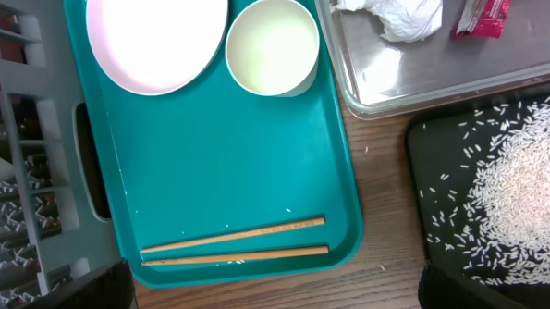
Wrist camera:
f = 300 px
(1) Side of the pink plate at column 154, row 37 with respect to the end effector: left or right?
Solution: left
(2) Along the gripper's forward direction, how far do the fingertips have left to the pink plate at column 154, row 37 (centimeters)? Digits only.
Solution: 31.3
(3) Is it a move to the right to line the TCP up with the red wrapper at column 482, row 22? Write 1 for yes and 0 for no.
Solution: 1
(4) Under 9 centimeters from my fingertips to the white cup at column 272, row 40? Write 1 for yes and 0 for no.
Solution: 0
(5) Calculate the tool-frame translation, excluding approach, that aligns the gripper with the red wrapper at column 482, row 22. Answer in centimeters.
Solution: right 15.8; up 7.6
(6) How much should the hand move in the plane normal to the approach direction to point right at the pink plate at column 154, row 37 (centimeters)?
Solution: left 14.5; up 6.2
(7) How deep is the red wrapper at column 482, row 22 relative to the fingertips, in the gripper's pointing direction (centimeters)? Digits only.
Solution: 18.3
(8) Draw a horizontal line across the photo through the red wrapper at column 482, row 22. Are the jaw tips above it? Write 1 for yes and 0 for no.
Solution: 0
